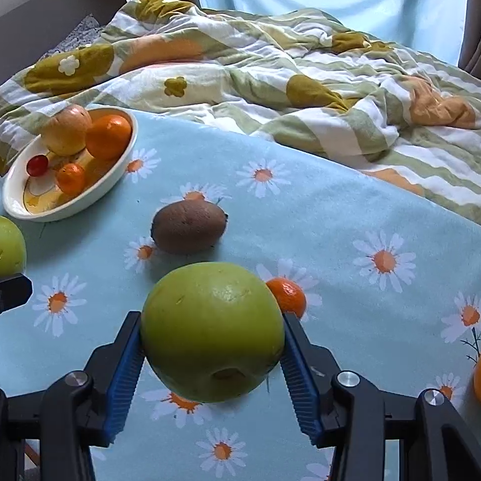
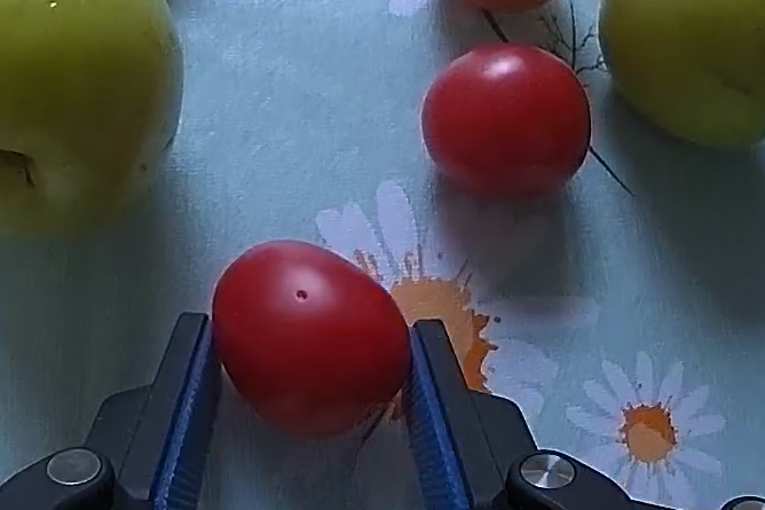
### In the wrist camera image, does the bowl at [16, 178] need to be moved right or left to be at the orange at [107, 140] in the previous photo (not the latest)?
Right.

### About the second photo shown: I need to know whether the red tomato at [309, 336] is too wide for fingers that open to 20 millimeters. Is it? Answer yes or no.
Yes.

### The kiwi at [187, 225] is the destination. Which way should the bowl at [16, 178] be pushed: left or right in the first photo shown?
Right.

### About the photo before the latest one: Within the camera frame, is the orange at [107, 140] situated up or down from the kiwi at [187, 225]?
Up.

